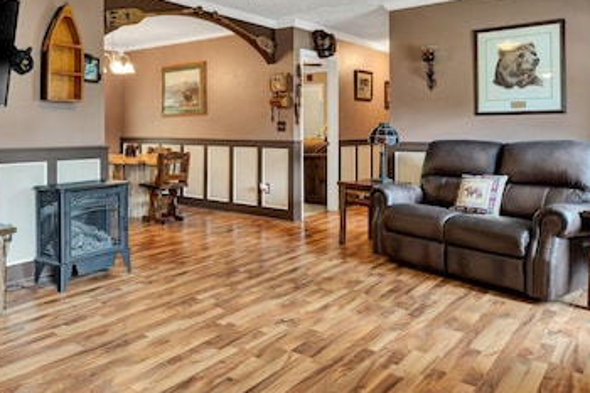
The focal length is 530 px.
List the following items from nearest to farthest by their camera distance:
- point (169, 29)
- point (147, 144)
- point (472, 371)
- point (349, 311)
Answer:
point (472, 371) → point (349, 311) → point (169, 29) → point (147, 144)

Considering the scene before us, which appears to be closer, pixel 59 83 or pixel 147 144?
pixel 59 83

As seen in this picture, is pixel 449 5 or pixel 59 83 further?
pixel 449 5

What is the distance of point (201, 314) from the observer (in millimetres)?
3291

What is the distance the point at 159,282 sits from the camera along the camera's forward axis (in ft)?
12.8

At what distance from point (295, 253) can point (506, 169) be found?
1891 millimetres

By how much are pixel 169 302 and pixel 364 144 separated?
5.08 metres

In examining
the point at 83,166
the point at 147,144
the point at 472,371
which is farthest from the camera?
the point at 147,144

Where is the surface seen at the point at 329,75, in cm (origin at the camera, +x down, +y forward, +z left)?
(-164, 709, -45)

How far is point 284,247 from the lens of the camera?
516 cm

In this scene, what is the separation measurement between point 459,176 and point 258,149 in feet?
8.96

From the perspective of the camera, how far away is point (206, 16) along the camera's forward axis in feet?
17.3

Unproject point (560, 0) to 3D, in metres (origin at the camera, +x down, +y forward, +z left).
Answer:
(-1.70, 4.70, -2.27)

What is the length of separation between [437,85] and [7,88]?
3.96m

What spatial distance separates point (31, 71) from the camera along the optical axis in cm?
368

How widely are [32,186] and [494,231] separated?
3.32 meters

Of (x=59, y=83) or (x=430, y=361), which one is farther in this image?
(x=59, y=83)

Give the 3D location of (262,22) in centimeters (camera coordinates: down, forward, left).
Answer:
(-209, 617, 40)

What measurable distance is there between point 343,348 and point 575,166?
2455 mm

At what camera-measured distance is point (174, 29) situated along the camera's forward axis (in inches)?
262

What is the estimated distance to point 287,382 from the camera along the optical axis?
251 centimetres

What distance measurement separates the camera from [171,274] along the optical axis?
4.12m

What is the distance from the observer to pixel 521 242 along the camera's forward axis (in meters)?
3.72
